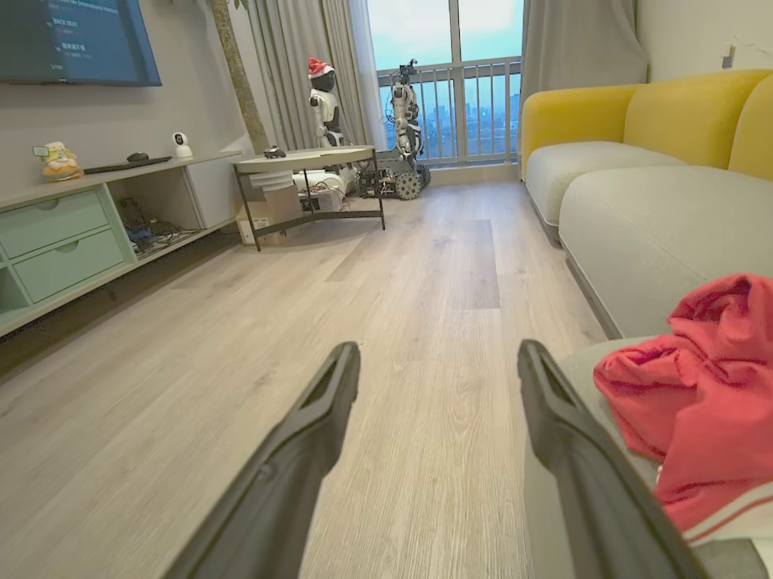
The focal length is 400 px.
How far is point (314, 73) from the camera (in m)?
3.067
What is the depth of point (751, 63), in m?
1.741
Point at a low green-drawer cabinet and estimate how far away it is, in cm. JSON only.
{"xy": [43, 241], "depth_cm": 127.7}
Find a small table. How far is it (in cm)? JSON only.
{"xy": [303, 163], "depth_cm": 201.1}
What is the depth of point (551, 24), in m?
3.030
